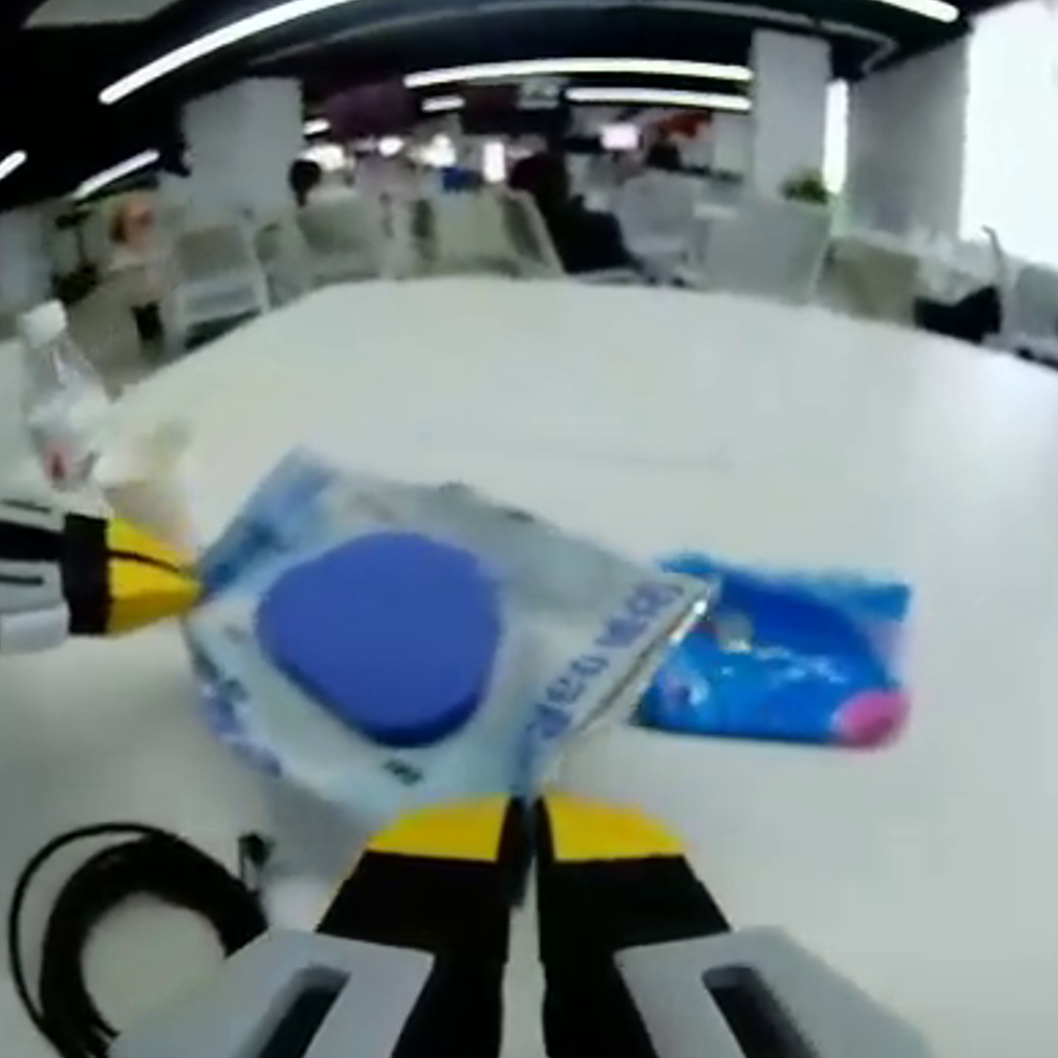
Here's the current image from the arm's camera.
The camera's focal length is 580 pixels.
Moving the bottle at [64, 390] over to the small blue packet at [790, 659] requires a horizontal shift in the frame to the right.
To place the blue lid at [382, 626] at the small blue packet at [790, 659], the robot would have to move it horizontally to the right in the image.
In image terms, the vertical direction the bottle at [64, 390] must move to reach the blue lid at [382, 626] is down.
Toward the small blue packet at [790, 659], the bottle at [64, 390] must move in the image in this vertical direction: down.
